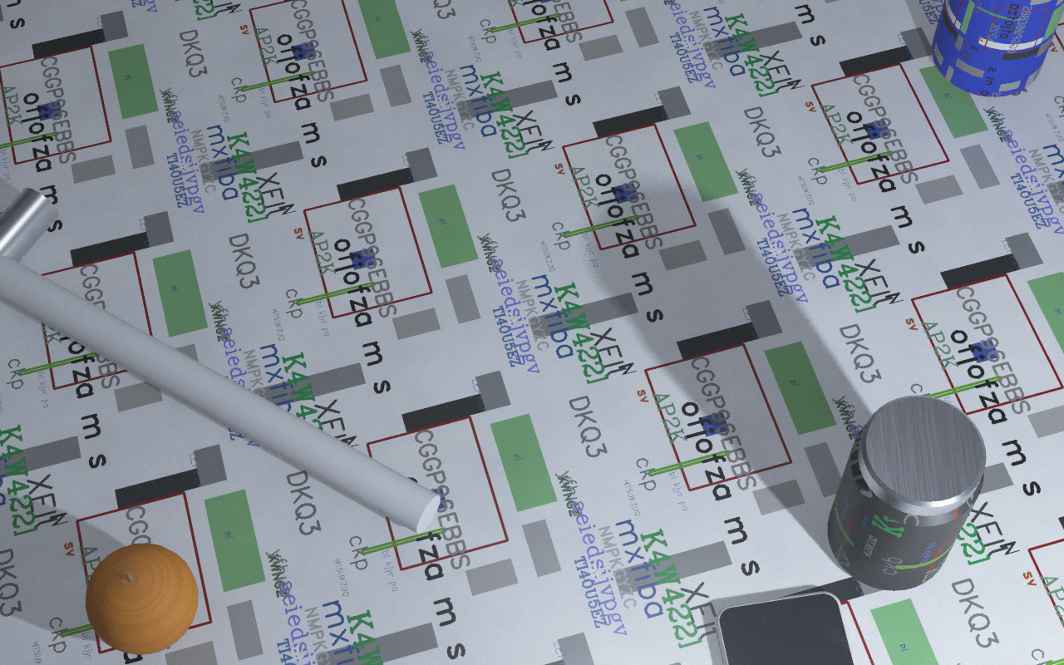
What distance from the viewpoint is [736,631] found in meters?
0.938

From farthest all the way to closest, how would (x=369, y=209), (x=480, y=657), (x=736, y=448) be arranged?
(x=369, y=209), (x=736, y=448), (x=480, y=657)

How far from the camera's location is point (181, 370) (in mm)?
1004

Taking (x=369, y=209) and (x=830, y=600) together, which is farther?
(x=369, y=209)

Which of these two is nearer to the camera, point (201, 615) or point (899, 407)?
point (899, 407)

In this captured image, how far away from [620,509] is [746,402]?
103 millimetres

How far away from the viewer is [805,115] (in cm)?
112.0

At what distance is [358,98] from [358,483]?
29.0 cm

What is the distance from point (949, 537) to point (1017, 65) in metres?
0.348

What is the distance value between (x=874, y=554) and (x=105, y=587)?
0.409 meters

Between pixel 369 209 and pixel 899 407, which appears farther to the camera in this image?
pixel 369 209

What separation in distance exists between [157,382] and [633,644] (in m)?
0.317

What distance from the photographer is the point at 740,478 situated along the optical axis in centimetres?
99.3

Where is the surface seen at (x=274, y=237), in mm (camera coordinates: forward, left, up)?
(1079, 162, 60)

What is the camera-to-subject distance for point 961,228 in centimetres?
107.5

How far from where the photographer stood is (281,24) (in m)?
1.164

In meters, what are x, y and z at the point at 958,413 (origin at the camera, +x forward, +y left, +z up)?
(0.882, -0.219, -0.042)

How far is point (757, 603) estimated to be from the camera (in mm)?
946

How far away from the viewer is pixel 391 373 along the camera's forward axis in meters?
1.030

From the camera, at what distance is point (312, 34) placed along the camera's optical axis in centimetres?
115.9

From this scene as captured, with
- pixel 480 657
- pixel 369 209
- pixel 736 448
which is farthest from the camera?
pixel 369 209

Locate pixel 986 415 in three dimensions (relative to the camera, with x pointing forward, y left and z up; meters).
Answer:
(1.011, -0.267, -0.049)

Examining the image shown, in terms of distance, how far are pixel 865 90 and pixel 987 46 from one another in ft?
0.283
